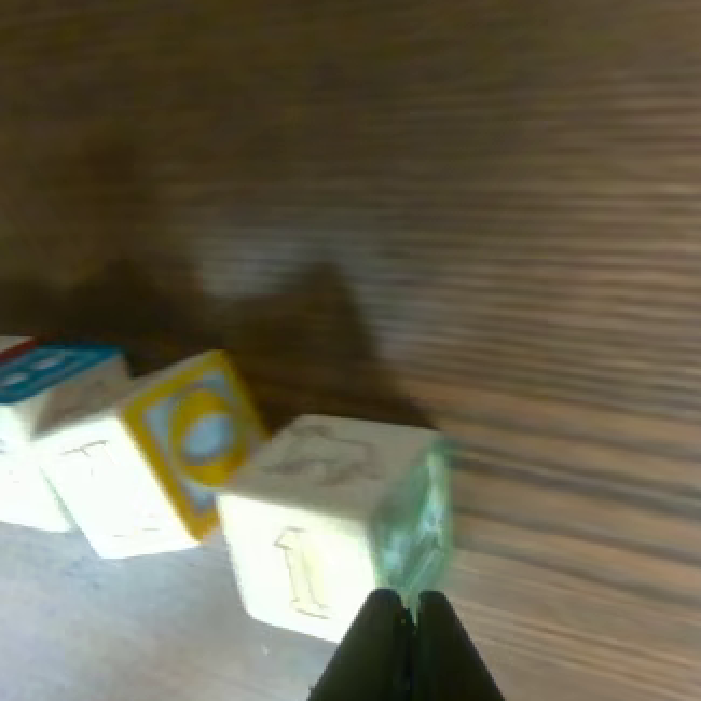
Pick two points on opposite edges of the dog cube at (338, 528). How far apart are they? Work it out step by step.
True span: about 4.3 cm
Edges: (223, 528), (449, 528)
Span in the image = 449 - 223 = 226 px
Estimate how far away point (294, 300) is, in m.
0.14
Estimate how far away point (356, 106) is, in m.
0.11
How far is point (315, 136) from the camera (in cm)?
12.0
